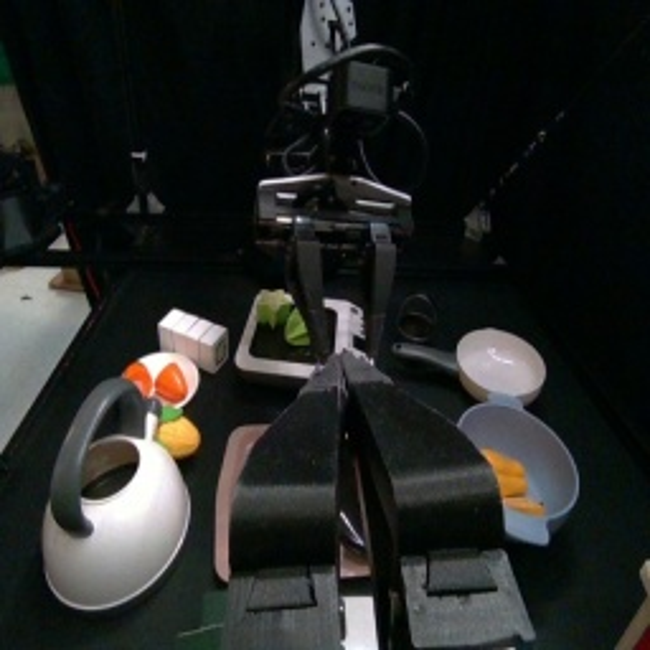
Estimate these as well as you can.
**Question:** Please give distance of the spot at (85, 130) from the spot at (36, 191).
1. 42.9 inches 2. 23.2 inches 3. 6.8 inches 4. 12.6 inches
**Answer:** 3.

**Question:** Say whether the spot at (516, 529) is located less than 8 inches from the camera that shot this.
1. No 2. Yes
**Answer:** 1.

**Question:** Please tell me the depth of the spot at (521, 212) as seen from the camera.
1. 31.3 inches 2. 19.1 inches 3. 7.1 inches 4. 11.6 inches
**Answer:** 1.

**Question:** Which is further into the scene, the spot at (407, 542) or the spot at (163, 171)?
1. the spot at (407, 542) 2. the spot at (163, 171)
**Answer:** 2.

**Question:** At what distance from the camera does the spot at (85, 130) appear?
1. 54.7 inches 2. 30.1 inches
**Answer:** 2.

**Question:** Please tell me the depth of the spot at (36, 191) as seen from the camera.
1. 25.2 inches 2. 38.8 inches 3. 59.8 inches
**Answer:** 1.

